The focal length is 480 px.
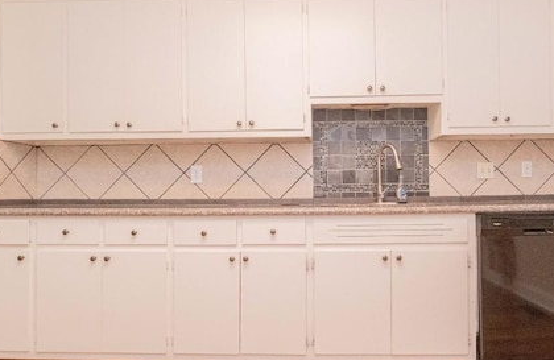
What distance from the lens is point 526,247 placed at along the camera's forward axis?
2.55 metres

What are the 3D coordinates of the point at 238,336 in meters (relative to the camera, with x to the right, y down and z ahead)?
(-0.21, 0.87, 2.63)

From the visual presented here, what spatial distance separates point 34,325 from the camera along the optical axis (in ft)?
8.80

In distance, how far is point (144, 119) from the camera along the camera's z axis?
10.0 feet

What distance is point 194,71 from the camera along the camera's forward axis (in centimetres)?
304

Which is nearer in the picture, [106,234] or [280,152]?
[106,234]

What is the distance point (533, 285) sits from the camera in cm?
254

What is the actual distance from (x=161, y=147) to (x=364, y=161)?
1.43 meters

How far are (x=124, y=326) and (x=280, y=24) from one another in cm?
203

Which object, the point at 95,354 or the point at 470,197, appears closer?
the point at 95,354

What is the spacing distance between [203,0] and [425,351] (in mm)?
2479

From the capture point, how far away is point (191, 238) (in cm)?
267

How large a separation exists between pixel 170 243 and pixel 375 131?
1590 mm

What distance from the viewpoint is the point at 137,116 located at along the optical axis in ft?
10.0

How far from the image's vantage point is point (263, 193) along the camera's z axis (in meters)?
3.34

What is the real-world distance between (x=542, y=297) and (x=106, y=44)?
2.97 metres

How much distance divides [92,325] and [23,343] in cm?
41

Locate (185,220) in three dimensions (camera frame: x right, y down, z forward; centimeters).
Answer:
(-51, 23, 267)

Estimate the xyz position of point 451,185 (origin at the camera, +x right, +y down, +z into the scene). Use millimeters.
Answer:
(1207, 36, 3295)

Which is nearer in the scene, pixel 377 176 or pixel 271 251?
pixel 271 251

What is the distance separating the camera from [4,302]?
2.70m
